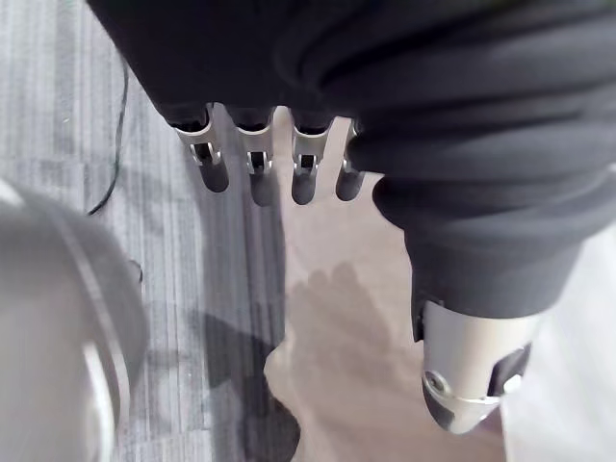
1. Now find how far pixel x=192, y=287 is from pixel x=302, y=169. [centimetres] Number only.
44.5
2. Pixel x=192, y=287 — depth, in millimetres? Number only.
530
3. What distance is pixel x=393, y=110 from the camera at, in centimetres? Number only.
5.5
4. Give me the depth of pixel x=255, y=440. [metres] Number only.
0.559
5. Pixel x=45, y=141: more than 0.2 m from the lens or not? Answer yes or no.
Yes.
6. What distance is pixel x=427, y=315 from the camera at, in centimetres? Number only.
8.2
